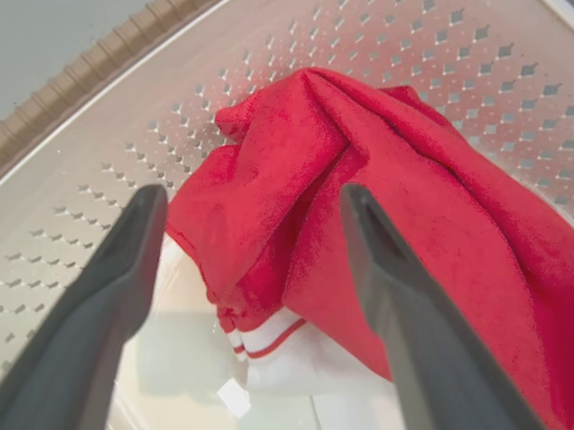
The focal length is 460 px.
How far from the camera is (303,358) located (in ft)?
0.71

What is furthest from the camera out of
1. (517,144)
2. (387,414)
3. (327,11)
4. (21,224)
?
(387,414)

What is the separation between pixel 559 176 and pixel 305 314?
135 millimetres

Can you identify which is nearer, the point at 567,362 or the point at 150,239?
the point at 150,239

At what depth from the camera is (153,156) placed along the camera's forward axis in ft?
0.68

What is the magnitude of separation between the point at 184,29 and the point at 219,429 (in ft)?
0.71

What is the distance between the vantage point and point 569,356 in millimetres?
189

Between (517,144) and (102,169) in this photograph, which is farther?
(517,144)

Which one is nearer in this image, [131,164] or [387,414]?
[131,164]

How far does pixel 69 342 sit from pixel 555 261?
183mm

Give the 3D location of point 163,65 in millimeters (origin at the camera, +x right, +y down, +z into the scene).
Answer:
(-46, -56, 162)

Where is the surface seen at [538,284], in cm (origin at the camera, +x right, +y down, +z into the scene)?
(10.3, 2.8, 19.1)

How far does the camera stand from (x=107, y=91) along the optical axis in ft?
0.50

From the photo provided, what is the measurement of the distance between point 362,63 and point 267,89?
6.0cm

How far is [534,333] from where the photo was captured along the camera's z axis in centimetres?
18.9

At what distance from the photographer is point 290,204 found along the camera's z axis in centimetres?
18.1

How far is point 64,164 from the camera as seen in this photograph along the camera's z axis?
16.5 centimetres

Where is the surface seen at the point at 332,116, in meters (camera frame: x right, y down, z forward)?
(0.019, -0.040, 0.183)

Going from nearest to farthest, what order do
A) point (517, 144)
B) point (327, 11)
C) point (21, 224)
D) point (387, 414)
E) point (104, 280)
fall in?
1. point (104, 280)
2. point (21, 224)
3. point (327, 11)
4. point (517, 144)
5. point (387, 414)

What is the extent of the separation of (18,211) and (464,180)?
0.17 meters

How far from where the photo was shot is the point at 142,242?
0.09 meters

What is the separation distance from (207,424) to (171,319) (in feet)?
0.20

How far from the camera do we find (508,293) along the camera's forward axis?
0.18 m
